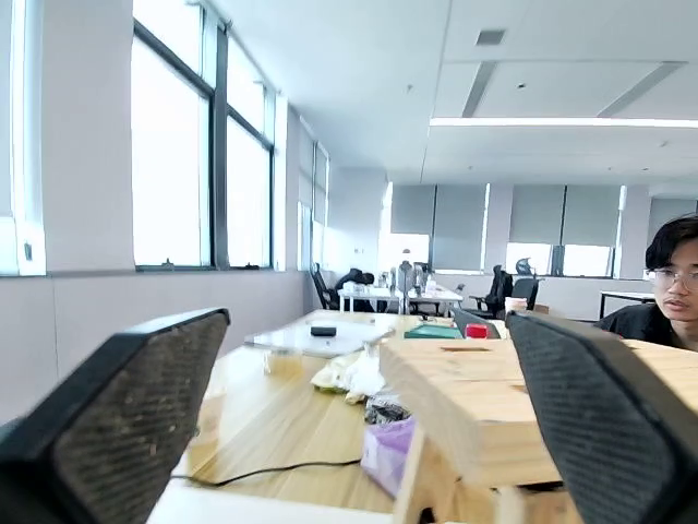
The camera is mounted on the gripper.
Which is further off, the point at (125, 342) or the point at (520, 433)? Use a full sentence. Answer: Comparing the point at (125, 342) with the point at (520, 433), the object at greater depth is the point at (520, 433).
How far is the point at (259, 420) from me, looking through this camera? In cm, please. Roughly is fine. Use a full sentence. Answer: The point at (259, 420) lies at roughly 58 centimetres from the camera.
When you look at this picture and think about how far things are from the camera, which would you say is nearer, the point at (336, 493) or the point at (296, 348)? Use a full sentence. Answer: Depth-wise, of the point at (336, 493) and the point at (296, 348), the nearer is the point at (336, 493).
Let me check the distance from the point at (29, 451) to the point at (674, 453). In cm, please. Roughly is fine. Use a full sentence. Answer: Measured in 3D, the distance from the point at (29, 451) to the point at (674, 453) is 9 centimetres.
